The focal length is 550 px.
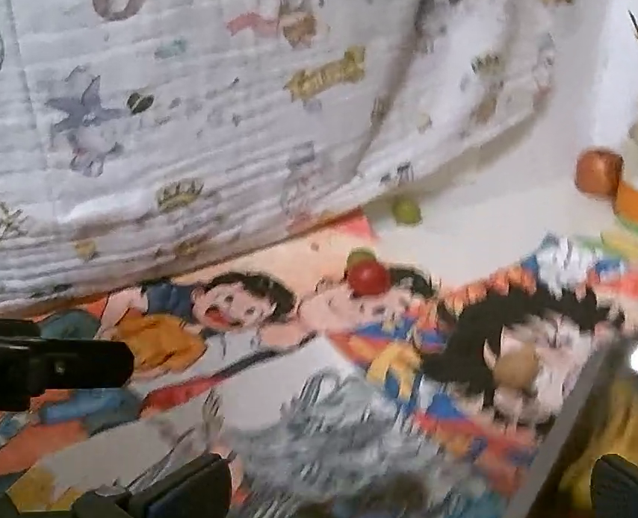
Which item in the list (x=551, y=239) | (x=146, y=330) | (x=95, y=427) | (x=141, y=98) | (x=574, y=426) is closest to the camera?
(x=574, y=426)

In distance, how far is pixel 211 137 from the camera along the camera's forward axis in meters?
0.391

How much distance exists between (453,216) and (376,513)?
374 mm

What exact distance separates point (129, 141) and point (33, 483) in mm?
223

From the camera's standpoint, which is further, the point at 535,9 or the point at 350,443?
the point at 535,9

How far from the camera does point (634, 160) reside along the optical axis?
1.718 ft

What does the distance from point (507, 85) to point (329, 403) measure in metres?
0.376

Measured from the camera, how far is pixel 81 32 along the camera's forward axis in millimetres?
316

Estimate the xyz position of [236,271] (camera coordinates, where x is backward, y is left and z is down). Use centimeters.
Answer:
(-45.6, 6.8, 0.9)

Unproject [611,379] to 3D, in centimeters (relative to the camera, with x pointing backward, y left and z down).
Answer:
(-31.9, -18.7, 7.6)

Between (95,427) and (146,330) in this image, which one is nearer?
(95,427)

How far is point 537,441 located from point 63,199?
33.8cm

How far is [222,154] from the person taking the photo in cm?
40.0

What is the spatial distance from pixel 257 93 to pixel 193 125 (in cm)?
5.2

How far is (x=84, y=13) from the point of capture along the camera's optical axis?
311 millimetres

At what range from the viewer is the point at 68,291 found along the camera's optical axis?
0.390 metres

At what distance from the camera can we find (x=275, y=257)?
1.550 feet

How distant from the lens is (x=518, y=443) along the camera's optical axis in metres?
0.283

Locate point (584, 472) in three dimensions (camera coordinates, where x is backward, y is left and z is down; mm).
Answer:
(-227, -123, 100)

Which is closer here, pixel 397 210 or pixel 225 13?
pixel 225 13

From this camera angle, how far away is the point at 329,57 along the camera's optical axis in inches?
16.12

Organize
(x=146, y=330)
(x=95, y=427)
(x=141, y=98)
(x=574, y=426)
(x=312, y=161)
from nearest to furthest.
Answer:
(x=574, y=426) → (x=95, y=427) → (x=141, y=98) → (x=146, y=330) → (x=312, y=161)

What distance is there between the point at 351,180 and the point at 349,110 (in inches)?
2.64
